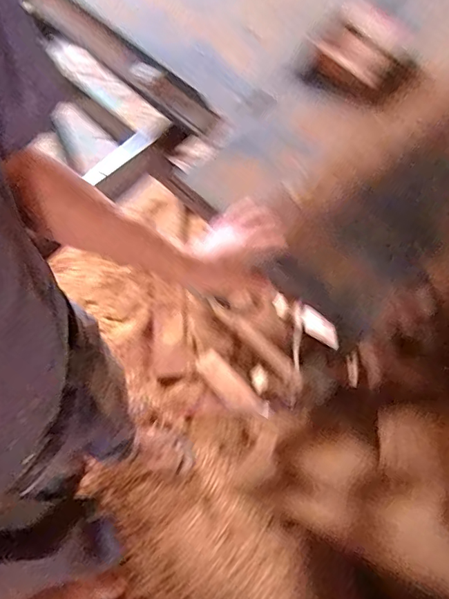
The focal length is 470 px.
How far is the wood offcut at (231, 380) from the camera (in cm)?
129.5
